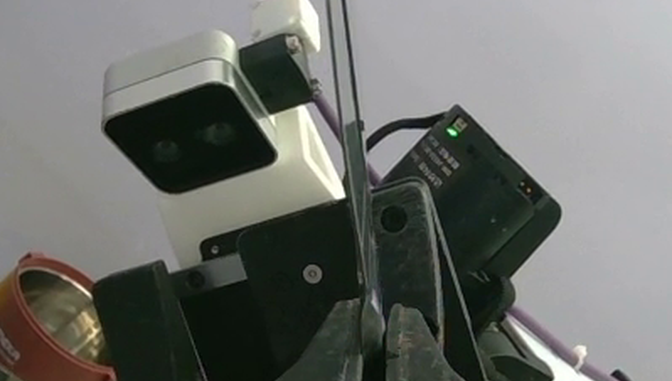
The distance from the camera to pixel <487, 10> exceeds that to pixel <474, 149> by 20.8 inches.
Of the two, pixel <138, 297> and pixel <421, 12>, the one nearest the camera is pixel <138, 297>.
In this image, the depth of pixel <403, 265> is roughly 7.8 inches.
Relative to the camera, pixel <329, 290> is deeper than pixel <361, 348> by 4.0 inches.
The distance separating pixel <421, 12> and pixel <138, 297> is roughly 25.9 inches.
